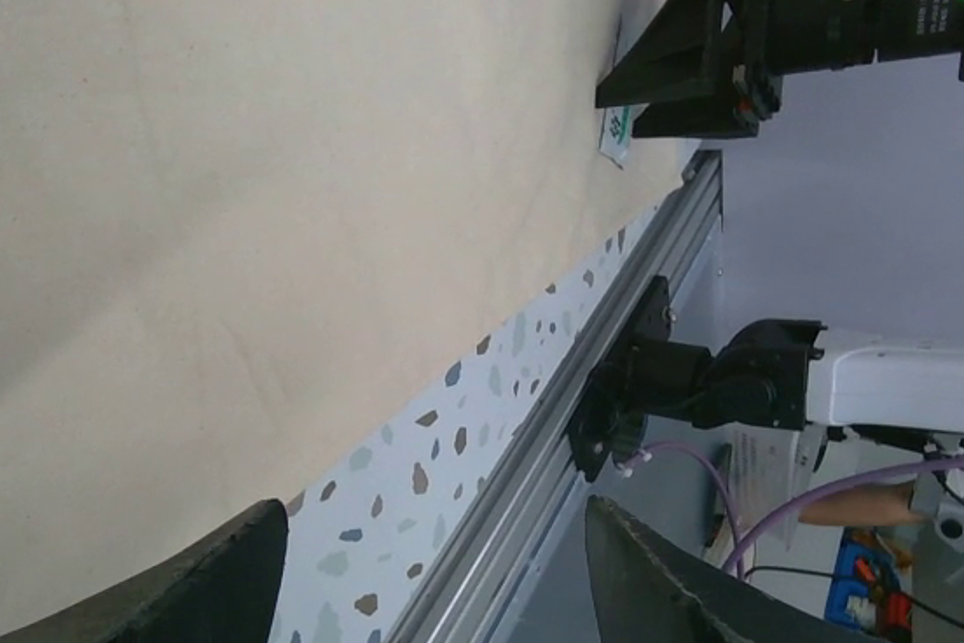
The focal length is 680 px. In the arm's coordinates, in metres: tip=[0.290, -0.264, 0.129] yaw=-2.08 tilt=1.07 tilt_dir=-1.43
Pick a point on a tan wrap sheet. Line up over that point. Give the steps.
Tan wrap sheet: at (220, 207)
Going straight down, the gripper lands at: (138, 410)
Offset right in the image: about 0.037 m
Offset up in the image: about 0.061 m
Image right, in the arm's axes = (cos(yaw), sin(yaw)) = (cos(-2.08), sin(-2.08)) = (-0.487, -0.873)
Image up, in the arm's axes = (-sin(yaw), cos(yaw)) = (0.873, -0.487)
Move = offset right * image right + offset up * image up = 0.037 * (-0.487, -0.873) + 0.061 * (0.873, -0.487) = (0.035, -0.062) m
Goal = tip + move = (0.290, -0.264) + (0.035, -0.062) = (0.325, -0.326) m
Distance to move = sqrt(0.035^2 + (-0.062)^2) = 0.071 m
Lined up to begin with (within 0.02 m)? 0.071 >= 0.02, so no
